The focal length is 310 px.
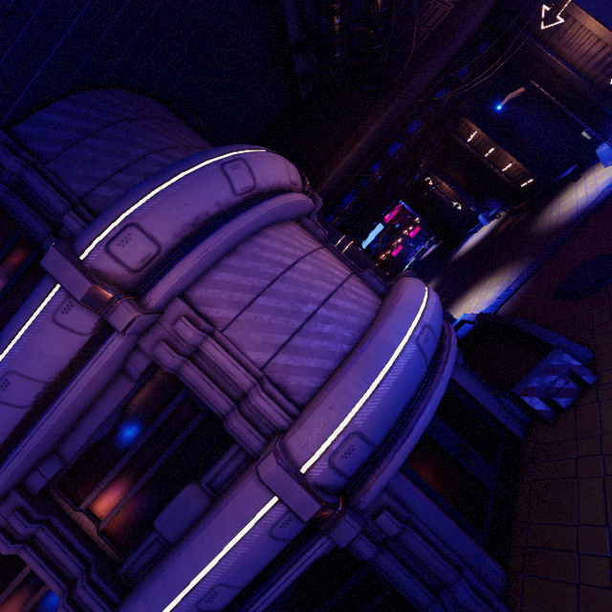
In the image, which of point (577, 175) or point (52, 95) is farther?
point (577, 175)

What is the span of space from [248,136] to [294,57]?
317 centimetres

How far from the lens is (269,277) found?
5.97m

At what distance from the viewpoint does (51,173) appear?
578cm

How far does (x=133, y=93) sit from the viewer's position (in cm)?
723

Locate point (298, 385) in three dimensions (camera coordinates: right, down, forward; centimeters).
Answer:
(-13, 144, 553)

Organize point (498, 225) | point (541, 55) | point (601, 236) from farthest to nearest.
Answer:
point (498, 225) > point (541, 55) > point (601, 236)

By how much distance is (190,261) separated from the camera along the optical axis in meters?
5.12

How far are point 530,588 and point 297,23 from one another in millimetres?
14941

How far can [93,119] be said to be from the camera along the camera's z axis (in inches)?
245

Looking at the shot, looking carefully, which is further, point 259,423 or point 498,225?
point 498,225

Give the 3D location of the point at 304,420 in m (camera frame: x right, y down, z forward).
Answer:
(-0.02, 1.77, 4.75)

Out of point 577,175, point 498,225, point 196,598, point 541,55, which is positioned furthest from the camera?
point 498,225

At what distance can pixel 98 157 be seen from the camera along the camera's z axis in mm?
6008

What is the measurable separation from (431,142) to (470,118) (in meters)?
6.47

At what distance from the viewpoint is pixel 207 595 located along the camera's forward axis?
184 inches

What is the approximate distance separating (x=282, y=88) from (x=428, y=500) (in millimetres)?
14030

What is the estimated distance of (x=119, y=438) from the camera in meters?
6.17

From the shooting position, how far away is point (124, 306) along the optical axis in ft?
15.7

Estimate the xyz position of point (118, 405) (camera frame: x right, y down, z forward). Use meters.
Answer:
(-3.70, 1.97, 6.02)

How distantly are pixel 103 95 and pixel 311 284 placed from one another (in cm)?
608

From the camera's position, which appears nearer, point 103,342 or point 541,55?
point 103,342

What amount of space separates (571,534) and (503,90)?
2227 cm
